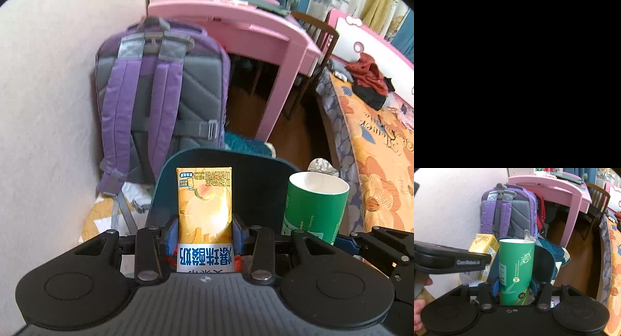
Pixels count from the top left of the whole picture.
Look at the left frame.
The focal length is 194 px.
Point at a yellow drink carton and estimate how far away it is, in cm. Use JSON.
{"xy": [204, 204], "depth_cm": 12.8}
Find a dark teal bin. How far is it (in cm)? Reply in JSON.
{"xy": [262, 178], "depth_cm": 31.8}
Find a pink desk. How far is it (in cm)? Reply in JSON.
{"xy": [259, 44], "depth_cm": 46.4}
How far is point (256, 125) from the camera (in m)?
1.233
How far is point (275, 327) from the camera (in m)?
0.036
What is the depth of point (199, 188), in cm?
13.2
